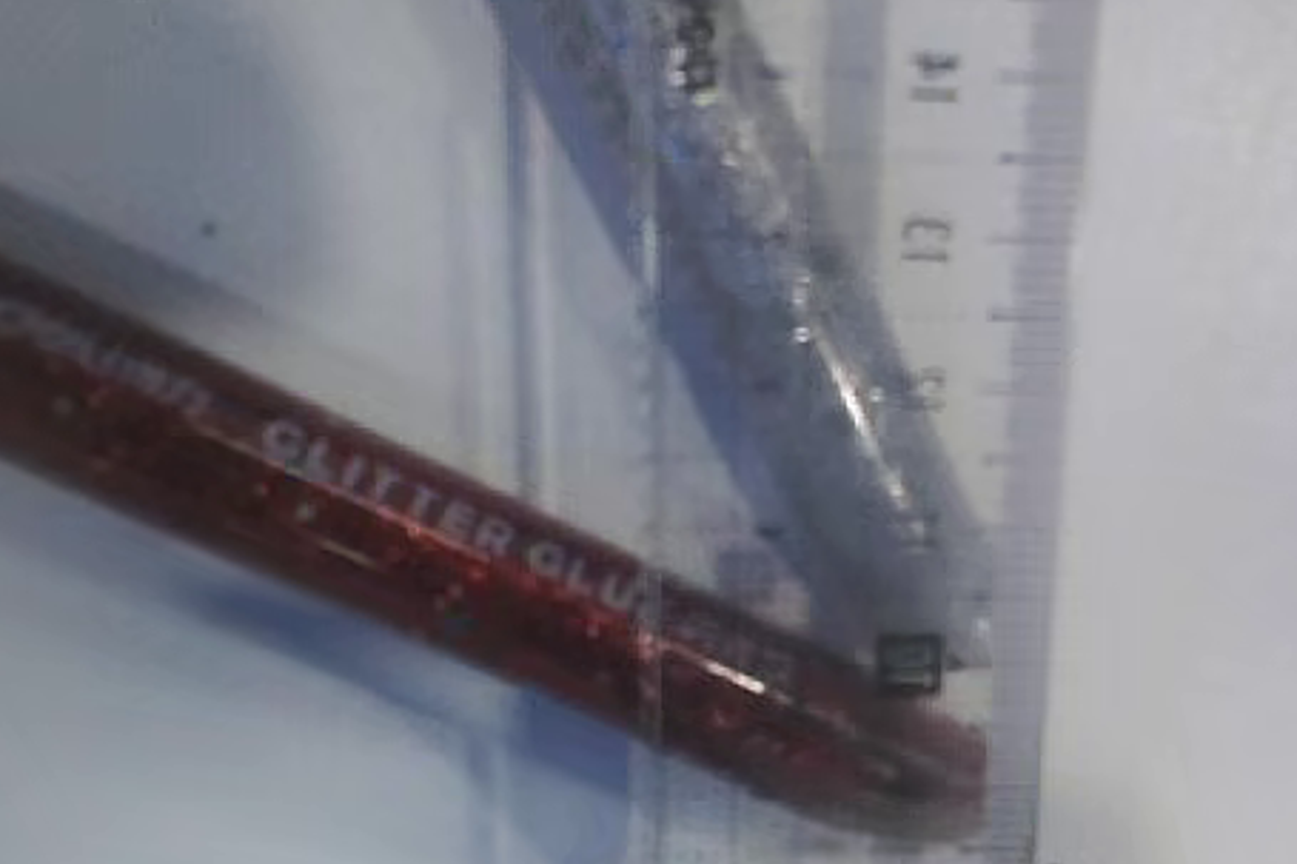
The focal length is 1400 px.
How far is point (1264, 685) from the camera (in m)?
0.132
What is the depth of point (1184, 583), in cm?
12.8
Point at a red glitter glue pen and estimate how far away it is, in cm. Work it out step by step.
Location: (440, 551)
Edges: (387, 626), (459, 474)
Apparent size = √((459 − 387)² + (626 − 474)²) = 168 px
Actual size ≈ 1.3 cm
Depth = focal length × actual size ÷ apparent size = 1400 × 1.3 ÷ 168 = 10.8 cm
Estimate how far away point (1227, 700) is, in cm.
13.2
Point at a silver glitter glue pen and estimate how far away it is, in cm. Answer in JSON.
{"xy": [756, 252], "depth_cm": 10.3}
